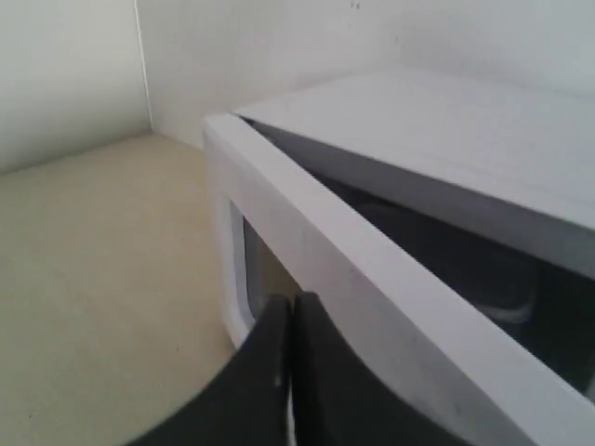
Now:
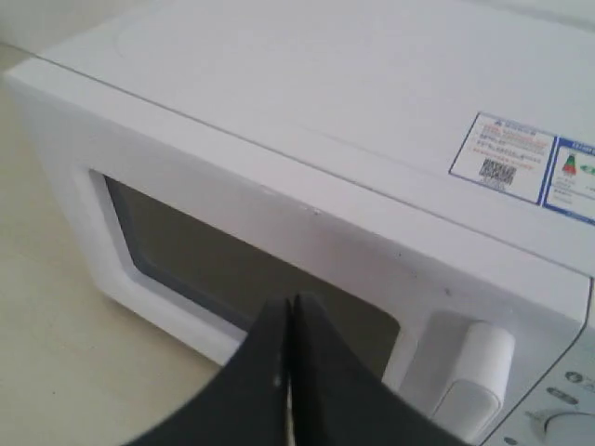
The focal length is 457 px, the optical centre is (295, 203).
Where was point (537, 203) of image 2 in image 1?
out of view
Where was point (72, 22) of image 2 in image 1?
hidden
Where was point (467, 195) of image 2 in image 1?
out of view
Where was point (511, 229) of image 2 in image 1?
out of view
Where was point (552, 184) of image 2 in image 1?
out of view
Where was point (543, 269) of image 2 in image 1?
out of view
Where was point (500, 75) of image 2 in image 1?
out of view
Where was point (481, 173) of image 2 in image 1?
out of view
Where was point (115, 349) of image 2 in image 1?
hidden
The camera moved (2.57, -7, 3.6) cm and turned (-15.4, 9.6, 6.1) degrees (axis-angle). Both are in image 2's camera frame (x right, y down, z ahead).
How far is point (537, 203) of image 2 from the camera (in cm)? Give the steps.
Match in image 1: out of view, so can't triangulate
Depth ≈ 22.8 cm
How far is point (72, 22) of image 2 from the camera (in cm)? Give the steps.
Match in image 1: hidden, so can't triangulate
Depth ≈ 73.9 cm
